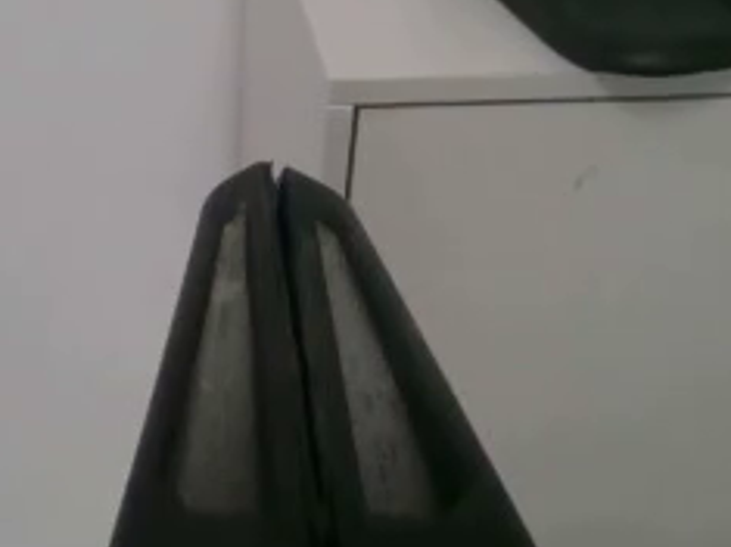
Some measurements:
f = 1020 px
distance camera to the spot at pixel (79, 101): 53.3 cm
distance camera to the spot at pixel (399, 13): 32.5 cm
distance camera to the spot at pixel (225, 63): 53.8 cm
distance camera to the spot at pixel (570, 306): 36.2 cm
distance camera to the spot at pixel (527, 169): 32.0 cm
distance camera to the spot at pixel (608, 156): 32.5 cm
